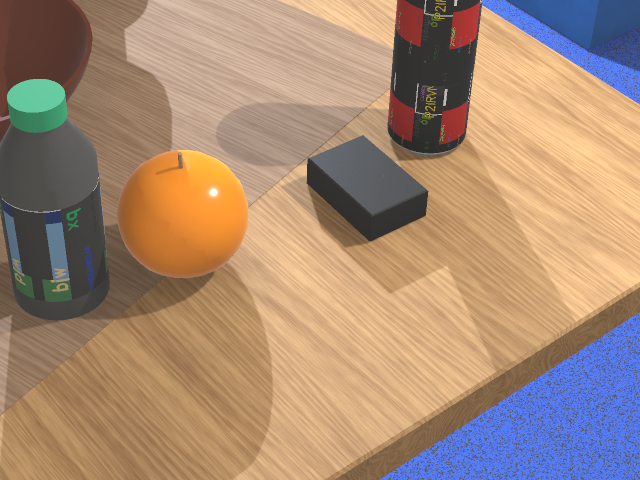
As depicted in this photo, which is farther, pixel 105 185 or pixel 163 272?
pixel 105 185

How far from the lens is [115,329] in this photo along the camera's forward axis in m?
0.786

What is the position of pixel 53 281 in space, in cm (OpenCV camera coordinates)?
(-14.9, 2.3, 76.9)

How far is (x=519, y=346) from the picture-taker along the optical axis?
78.5 cm

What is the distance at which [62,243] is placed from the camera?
0.752 metres

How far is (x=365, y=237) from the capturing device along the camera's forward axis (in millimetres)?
849

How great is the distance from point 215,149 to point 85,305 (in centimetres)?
16.9

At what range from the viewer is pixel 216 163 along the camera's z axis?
79.7 cm

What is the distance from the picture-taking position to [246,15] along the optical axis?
1032 millimetres

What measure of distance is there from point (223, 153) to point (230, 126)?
30 millimetres

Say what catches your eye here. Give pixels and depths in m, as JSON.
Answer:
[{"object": "bottle", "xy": [51, 206], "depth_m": 0.733}]

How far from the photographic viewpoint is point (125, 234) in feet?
2.591

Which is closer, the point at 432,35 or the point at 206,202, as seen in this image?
the point at 206,202

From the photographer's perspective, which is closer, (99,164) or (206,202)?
(206,202)

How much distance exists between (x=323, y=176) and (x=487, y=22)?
245 millimetres

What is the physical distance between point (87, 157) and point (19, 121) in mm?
44

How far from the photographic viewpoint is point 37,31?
0.961 m

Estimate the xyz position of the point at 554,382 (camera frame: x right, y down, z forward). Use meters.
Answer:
(0.288, 0.175, 1.685)
